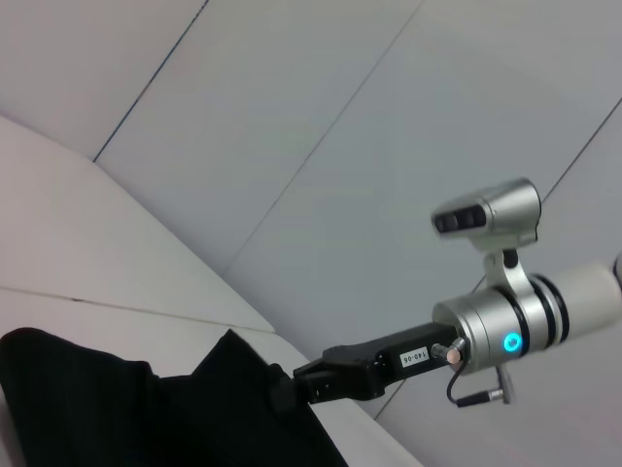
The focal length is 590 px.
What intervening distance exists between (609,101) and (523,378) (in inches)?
17.60

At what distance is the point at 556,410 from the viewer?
0.881 metres

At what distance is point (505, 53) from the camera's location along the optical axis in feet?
3.240

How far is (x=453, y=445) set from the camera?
92.0cm

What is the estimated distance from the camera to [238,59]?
3.833ft

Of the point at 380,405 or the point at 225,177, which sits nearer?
the point at 380,405

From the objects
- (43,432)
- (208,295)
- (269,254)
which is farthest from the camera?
(269,254)

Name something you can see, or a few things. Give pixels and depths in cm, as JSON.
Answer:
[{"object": "black shirt", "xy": [98, 399], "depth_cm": 39.1}]

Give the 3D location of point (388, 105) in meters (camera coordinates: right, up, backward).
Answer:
(0.149, 0.235, -1.054)

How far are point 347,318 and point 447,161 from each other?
1.042ft

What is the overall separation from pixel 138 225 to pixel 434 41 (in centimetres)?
60.4

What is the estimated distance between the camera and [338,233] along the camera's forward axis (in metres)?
1.053

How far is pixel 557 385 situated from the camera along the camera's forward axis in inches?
34.90

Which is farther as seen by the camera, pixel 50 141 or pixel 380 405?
pixel 50 141

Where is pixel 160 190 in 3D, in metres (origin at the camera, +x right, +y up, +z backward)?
(-0.288, 0.096, -1.192)

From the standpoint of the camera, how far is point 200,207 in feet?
3.799

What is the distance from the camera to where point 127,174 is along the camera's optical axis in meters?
1.220

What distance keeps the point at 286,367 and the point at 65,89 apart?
2.254 ft
